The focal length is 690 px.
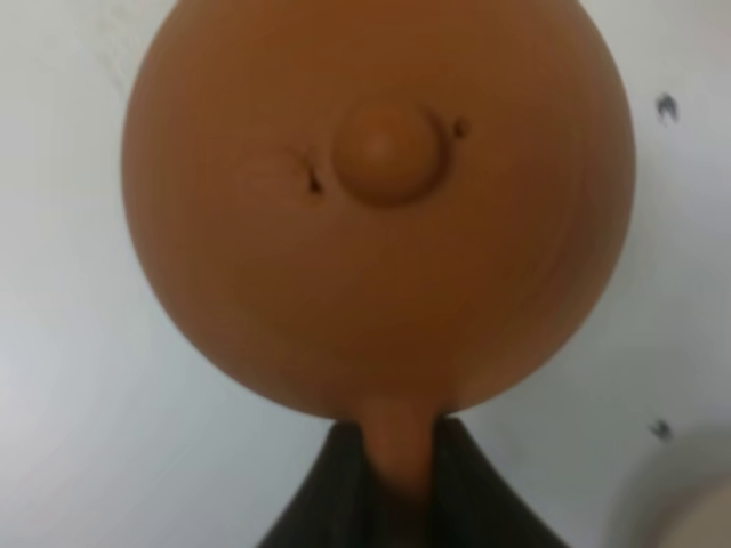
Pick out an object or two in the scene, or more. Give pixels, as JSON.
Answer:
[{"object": "teapot", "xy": [376, 217]}]

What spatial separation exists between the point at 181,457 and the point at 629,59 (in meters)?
0.216

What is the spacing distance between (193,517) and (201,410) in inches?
1.36

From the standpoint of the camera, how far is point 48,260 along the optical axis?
0.227 metres

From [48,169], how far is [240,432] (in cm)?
10.7

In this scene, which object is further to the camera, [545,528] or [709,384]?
[709,384]

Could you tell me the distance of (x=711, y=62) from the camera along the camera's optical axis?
0.873 ft

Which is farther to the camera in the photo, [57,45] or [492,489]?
[57,45]

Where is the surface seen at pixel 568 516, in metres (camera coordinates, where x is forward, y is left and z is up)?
(0.243, -0.072, -0.084)

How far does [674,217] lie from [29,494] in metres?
0.243

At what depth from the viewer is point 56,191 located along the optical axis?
0.750ft

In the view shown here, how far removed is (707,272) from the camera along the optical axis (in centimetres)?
25.8

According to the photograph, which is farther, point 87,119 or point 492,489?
point 87,119

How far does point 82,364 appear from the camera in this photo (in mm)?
226

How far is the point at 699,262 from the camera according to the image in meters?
0.258

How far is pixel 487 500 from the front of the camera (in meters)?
0.088

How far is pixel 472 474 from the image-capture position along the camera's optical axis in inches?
3.72

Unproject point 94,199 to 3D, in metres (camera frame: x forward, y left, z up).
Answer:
(0.230, 0.089, 0.026)
